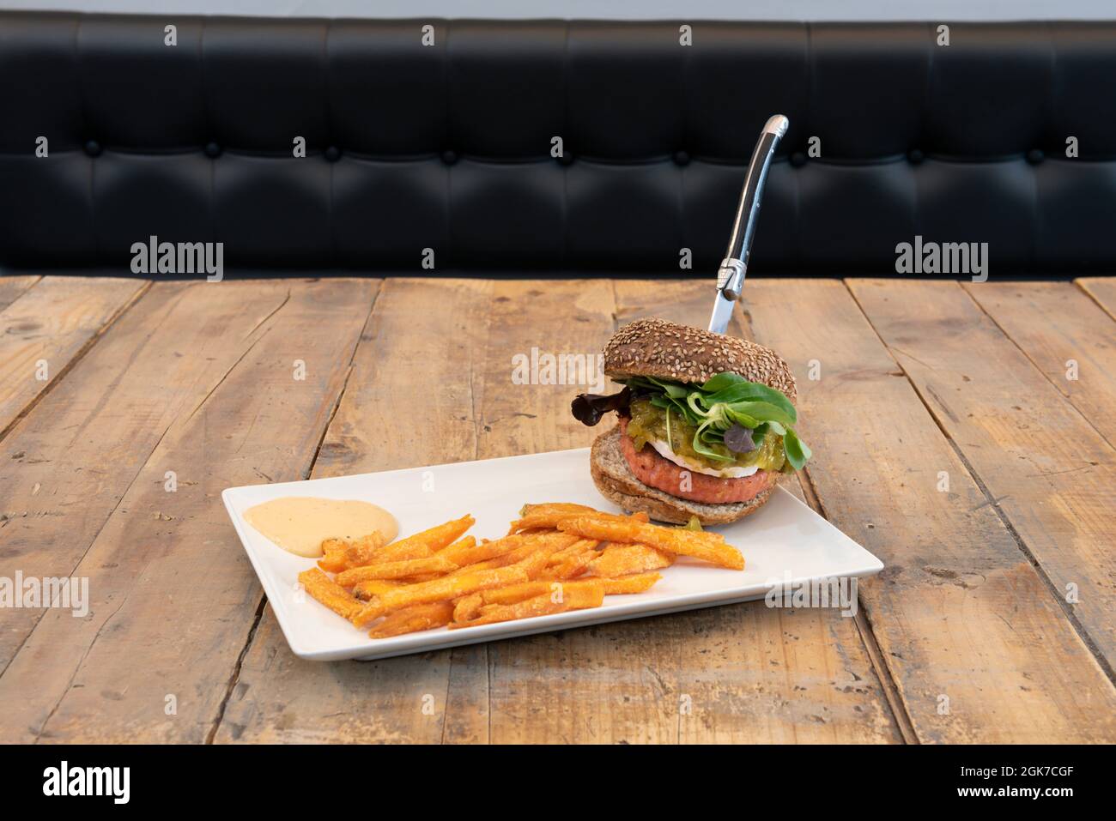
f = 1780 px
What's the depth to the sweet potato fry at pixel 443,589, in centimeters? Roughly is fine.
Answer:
Around 83 cm
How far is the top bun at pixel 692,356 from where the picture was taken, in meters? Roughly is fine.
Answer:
Around 0.96 m
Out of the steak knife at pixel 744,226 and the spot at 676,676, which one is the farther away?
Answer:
The steak knife at pixel 744,226
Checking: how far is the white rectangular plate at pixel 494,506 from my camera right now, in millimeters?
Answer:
Around 980 mm
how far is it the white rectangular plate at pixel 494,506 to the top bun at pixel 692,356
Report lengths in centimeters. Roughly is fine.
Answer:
Around 14 cm
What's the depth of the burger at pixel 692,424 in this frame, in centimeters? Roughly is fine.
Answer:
Around 94 cm
